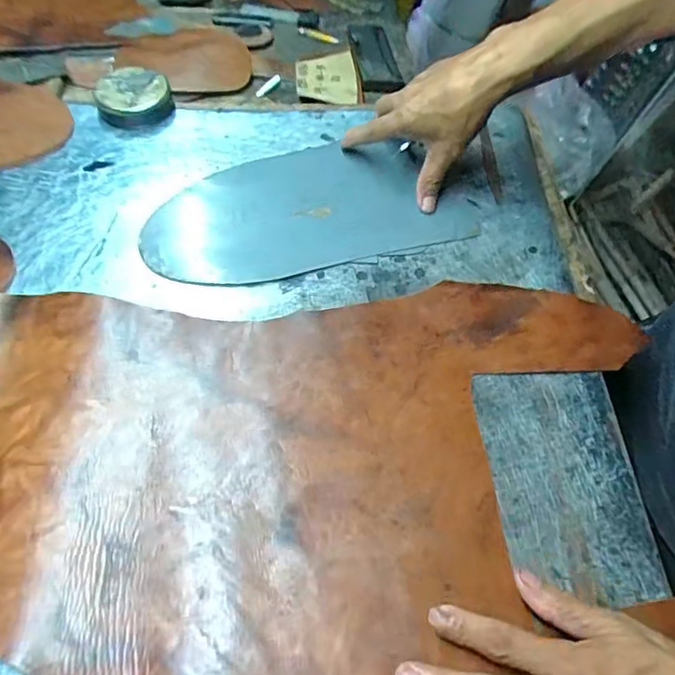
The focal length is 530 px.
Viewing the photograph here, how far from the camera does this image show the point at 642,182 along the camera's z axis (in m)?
1.690

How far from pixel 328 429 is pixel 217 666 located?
0.157 meters

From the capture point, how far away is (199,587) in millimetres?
319

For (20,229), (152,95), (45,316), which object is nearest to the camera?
(45,316)

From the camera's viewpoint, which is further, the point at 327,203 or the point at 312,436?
the point at 327,203

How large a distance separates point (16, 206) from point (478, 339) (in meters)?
0.432

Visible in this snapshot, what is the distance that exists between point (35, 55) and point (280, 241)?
0.438m

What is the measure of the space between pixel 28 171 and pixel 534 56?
46.5 cm

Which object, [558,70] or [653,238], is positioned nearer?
[558,70]

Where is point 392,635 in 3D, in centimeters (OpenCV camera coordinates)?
(3.3, 17.6, 31.3)

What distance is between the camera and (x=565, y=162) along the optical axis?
1616 millimetres

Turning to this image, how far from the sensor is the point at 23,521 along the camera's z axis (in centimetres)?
32.6

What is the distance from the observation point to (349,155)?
54.7 cm

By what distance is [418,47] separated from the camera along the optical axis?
2.132 m

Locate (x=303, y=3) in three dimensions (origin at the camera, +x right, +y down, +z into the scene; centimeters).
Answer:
(-5.2, -50.9, 81.1)

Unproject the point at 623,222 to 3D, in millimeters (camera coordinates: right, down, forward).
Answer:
(910, -367, 1688)

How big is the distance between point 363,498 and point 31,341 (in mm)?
276

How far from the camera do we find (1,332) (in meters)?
0.409

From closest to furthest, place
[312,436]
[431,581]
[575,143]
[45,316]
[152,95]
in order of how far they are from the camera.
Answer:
[431,581] → [312,436] → [45,316] → [152,95] → [575,143]

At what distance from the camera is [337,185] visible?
524mm

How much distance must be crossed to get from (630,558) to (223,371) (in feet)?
1.001

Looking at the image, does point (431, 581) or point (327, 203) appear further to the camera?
point (327, 203)

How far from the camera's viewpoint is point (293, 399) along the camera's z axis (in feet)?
1.287
